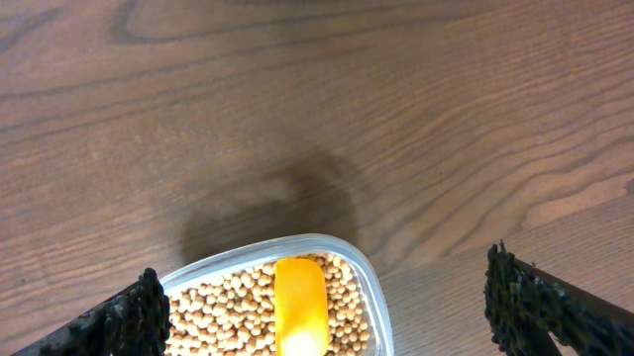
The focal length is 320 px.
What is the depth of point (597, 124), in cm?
29.0
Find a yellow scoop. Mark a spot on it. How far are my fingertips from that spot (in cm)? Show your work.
Where the fingertips would meet: at (313, 294), depth ≈ 9.5 cm
Yellow scoop: at (302, 329), depth ≈ 17.8 cm
Forward = object depth − fingertip depth = 17.8 − 9.5 = 8.3 cm
Right of the fingertips ≈ -0.6 cm
Down from the fingertips ≈ 5.1 cm
Straight-line distance = √(forward² + right² + down²) = √(8.3² + (-0.6)² + 5.1²) = 9.8 cm
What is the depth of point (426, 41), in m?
0.273
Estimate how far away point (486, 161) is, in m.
0.283
